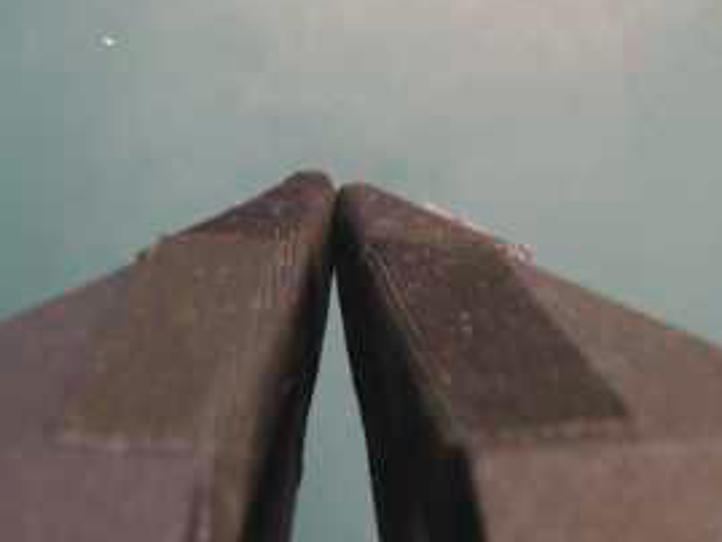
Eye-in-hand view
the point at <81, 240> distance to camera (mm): 195
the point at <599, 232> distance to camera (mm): 204
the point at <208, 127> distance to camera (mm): 206
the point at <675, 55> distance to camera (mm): 220
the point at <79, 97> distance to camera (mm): 206
